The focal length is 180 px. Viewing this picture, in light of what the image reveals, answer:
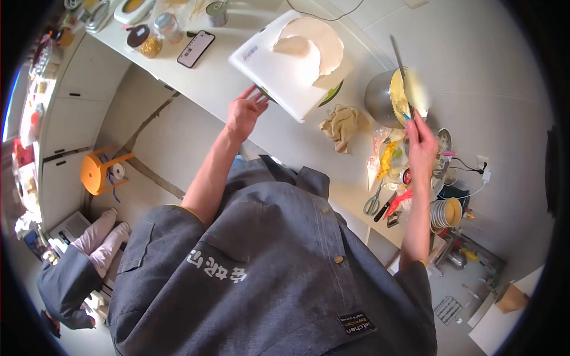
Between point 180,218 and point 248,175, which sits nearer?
point 180,218

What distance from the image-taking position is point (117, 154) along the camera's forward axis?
114.1 cm

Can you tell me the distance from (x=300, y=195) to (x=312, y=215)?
0.051 meters

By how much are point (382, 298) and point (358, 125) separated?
0.620m

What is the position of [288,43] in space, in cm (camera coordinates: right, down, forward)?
(1.9, -31.9, 36.5)

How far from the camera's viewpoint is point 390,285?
18.0 cm

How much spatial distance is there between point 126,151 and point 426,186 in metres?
1.859

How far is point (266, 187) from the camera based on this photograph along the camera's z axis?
359mm

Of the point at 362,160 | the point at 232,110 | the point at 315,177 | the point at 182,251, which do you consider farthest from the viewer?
the point at 362,160

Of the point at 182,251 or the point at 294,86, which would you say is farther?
the point at 294,86

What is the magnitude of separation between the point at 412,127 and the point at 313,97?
272 mm

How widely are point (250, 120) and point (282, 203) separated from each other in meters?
0.239

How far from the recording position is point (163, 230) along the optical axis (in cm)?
22.2

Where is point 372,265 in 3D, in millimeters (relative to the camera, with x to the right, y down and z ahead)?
(134, 134, 216)

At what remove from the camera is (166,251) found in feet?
0.584

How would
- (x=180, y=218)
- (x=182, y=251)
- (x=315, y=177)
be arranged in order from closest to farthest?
(x=182, y=251) → (x=180, y=218) → (x=315, y=177)

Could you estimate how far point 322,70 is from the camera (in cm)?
38.0

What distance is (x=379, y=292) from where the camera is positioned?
180 millimetres

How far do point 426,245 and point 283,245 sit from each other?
1.076ft

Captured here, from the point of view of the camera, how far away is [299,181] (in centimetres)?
48.8

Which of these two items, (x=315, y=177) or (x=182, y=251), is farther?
(x=315, y=177)

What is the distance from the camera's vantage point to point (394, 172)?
75.2 centimetres

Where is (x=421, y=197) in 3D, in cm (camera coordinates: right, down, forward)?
(28.6, 4.9, 28.7)
